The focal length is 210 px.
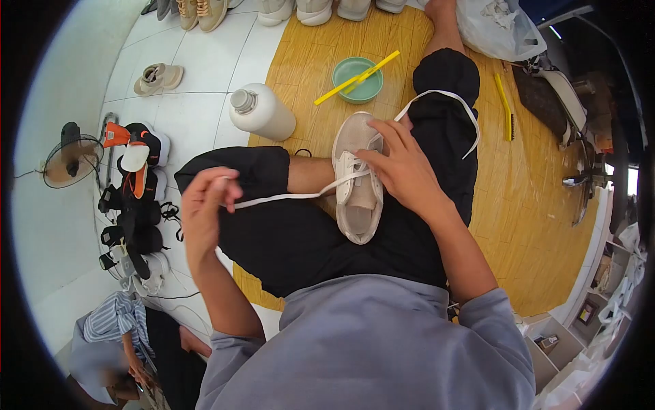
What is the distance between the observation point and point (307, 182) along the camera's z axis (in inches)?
16.16

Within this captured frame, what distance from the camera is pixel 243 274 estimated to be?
54.9 cm

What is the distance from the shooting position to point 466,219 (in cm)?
35.6

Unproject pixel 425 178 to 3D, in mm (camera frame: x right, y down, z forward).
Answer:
(137, -30, 288)

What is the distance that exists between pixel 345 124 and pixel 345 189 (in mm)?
133

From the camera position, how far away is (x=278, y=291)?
40.5 centimetres

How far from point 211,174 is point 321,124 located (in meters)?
0.312

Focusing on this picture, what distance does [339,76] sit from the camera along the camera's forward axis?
16.38 inches

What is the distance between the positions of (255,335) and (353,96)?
0.545 m

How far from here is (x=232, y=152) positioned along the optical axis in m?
0.359

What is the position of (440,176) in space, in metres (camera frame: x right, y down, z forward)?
(0.201, -0.042, 0.352)

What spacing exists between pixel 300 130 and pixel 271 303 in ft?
1.614

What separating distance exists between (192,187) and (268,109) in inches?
6.38

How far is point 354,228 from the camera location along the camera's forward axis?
439 mm

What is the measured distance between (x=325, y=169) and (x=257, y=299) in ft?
1.447

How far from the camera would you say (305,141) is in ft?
1.594

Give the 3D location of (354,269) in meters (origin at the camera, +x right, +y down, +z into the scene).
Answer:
(0.039, 0.128, 0.365)

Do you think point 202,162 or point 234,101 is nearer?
point 234,101

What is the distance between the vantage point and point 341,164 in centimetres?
38.4
